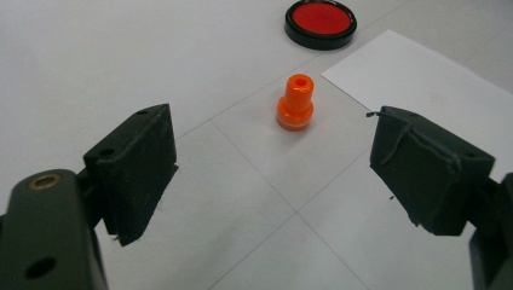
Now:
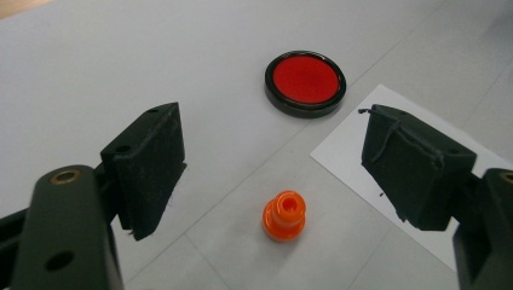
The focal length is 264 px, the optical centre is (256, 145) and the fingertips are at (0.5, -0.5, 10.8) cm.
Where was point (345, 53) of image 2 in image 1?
[358, 6]
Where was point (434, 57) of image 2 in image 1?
[442, 12]
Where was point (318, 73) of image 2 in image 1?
[333, 14]
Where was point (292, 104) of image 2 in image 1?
[309, 35]
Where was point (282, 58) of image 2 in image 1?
[301, 3]
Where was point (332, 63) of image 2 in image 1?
[344, 7]
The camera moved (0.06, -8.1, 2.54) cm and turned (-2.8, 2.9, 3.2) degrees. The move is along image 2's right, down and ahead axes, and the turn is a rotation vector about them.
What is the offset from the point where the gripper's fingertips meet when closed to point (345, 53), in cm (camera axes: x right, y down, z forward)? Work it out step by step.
In image 1: (358, 6)
Lens distortion: small
With the camera's turn undone = (358, 6) rotated by (2.8, -2.9, -3.2) degrees = (337, -14)
Parallax in y = -14 - 53 = -67 px
Pixels from centre = -14 - 145 = -159 px
Depth = (focal length * move down - pixels from centre * move ahead) / parallax = (264 * (-8.1) - (-159) * 2.54) / (-67) = (-2138.4 - (-403.86)) / (-67) = -1734.54 / (-67) = 25.9 cm
Right of the camera = (x - centre x) * depth / focal length = (345 - 256) * 25.9 / 264 = 8.7 cm
Down from the camera = (y - centre y) * depth / focal length = (53 - 145) * 25.9 / 264 = -9.0 cm
From the fingertips = (right, down, depth) - fingertips = (8.7, -9.0, 25.9) - (0.5, -0.5, 10.8) = (8.2, -8.5, 15.1) cm
Between the fingers? no
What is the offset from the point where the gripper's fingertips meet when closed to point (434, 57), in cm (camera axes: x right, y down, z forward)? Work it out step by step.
In image 1: (442, 12)
Lens distortion: small
With the camera's turn undone = (442, 12) rotated by (2.8, -2.9, -3.2) degrees = (419, -10)
Parallax in y = -10 - 57 = -67 px
Pixels from centre = -10 - 145 = -155 px
Depth = (focal length * move down - pixels from centre * move ahead) / parallax = (264 * (-8.1) - (-155) * 2.54) / (-67) = (-2138.4 - (-393.7)) / (-67) = -1744.7 / (-67) = 26.0 cm
Right of the camera ≈ 17.8 cm
Down from the camera ≈ -8.8 cm
From the fingertips = (right, down, depth) - fingertips = (17.8, -8.8, 26.0) - (0.5, -0.5, 10.8) = (17.3, -8.3, 15.2) cm
Between the fingers? no
